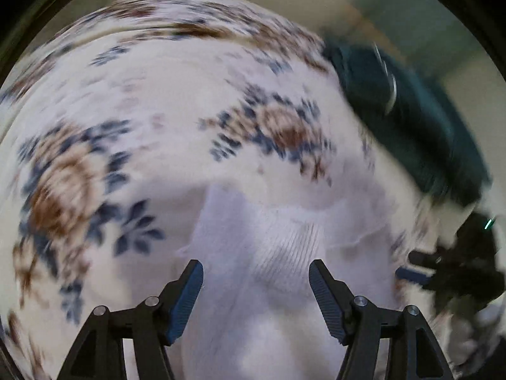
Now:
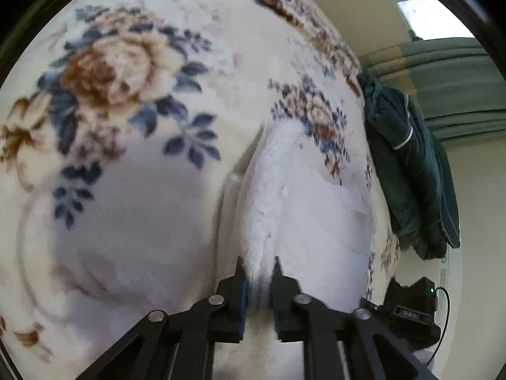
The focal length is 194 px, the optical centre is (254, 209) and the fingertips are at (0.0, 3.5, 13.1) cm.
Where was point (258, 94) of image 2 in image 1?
[189, 144]
